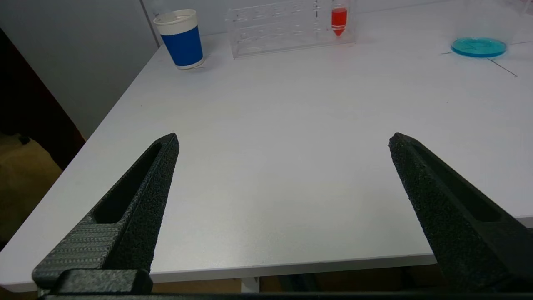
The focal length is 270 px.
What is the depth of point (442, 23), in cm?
52.8
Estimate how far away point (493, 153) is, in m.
0.265
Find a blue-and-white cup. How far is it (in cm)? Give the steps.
Pixel: (176, 23)
Edge pixels: (164, 42), (199, 36)
Span in pixels = √((199 − 164)² + (42 − 36)²) = 36 px
True span ≈ 6.5 cm
Depth = focal length × true span ÷ span in pixels = 270 × 6.5 ÷ 36 = 48.8 cm
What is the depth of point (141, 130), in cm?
38.8
